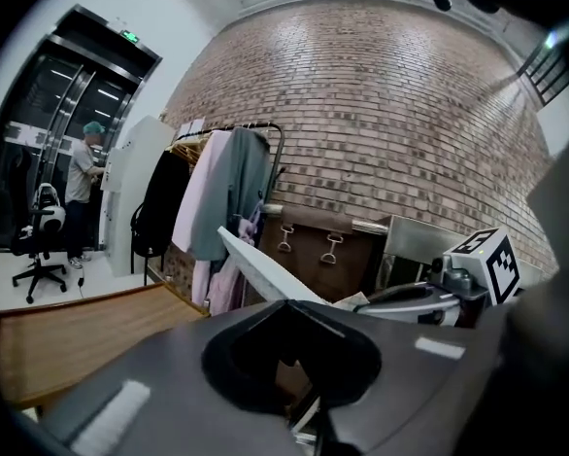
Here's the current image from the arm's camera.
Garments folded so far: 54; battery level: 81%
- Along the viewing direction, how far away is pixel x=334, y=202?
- 793 mm.
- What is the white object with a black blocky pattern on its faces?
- It is a cube with black-and-white square markers printed on it.
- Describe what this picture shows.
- A wide-angle gripper camera view shows a room with a brick wall, clothes hanging on a rack, a wooden surface, and a person standing near glass doors.
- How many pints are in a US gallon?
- There are 8 pints in a US gallon.
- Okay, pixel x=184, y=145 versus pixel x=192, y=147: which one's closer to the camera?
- Pixel x=184, y=145.
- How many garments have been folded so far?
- 54 garments
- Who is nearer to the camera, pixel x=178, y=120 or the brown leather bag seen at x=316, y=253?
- The brown leather bag seen at x=316, y=253.
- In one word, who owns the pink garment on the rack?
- Unknown
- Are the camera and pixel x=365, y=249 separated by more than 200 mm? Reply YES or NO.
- YES.
